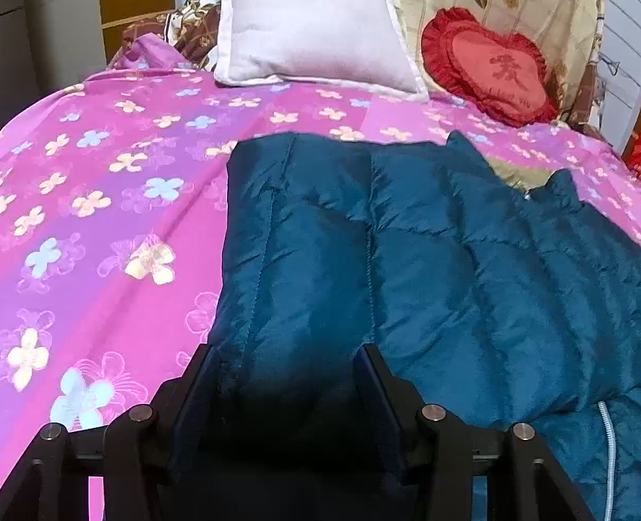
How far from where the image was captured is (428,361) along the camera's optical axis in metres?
0.126

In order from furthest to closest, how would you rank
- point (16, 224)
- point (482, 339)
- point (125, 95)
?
point (125, 95) > point (16, 224) > point (482, 339)

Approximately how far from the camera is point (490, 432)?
0.070 meters

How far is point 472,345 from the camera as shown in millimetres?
132

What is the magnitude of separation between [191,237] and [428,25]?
85.1 cm

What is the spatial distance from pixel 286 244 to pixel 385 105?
16.81 inches

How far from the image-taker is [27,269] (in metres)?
0.170

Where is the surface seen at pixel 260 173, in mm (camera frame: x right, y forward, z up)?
(-33, 176, 50)

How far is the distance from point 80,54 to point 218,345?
4.800 feet

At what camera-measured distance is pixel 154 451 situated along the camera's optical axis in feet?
0.196

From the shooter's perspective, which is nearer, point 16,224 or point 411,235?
point 411,235

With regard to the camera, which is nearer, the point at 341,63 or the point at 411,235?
the point at 411,235

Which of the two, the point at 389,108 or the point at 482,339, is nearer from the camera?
the point at 482,339

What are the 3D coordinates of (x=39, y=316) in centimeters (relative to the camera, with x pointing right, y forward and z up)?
(-18.3, 14.8, -3.6)

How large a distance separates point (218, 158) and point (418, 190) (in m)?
0.190

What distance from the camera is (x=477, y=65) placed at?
656 millimetres

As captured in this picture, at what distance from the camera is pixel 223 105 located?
39.8 centimetres

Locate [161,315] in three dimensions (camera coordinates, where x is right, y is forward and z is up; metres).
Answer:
(-0.092, 0.168, -0.032)

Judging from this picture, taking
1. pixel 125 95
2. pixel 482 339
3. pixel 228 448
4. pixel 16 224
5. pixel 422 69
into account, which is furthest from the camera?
pixel 422 69

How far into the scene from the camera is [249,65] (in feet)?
1.533

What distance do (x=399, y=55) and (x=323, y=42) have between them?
0.167m

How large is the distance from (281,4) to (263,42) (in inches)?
4.32

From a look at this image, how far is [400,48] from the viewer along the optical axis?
0.549 meters
